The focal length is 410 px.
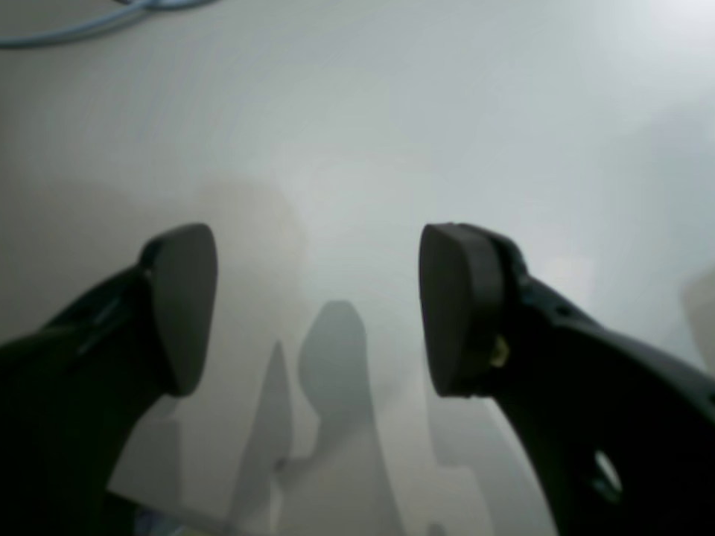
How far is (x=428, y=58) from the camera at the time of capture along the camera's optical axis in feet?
0.656

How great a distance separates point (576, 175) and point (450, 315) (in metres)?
0.125

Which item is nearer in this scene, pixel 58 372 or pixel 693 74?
pixel 58 372

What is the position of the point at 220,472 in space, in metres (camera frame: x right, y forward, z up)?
(-0.055, 0.156, -0.082)

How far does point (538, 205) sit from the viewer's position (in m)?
0.177

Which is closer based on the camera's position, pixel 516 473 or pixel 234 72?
pixel 516 473

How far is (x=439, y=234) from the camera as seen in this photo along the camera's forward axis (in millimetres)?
98

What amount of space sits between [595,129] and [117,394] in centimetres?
20.4

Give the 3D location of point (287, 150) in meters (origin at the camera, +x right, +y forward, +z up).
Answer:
(-0.034, 0.192, 0.056)

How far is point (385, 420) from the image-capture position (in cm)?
15.8

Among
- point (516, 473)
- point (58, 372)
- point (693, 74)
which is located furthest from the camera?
point (693, 74)

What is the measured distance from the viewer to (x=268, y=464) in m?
0.156

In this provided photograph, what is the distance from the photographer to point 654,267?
167mm

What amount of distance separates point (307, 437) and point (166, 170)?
0.142 meters

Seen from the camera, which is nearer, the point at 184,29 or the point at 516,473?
the point at 516,473

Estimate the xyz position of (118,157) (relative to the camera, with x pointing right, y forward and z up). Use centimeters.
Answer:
(-12.3, 19.8, 5.7)

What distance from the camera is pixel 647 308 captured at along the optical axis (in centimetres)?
16.3

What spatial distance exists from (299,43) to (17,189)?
166 millimetres

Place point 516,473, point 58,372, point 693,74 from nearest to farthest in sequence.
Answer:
point 58,372 → point 516,473 → point 693,74

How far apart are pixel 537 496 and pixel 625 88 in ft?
0.573

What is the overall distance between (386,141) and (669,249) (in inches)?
4.84

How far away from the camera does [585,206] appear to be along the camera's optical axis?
176 mm

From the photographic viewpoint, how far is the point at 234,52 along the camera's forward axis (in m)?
0.210
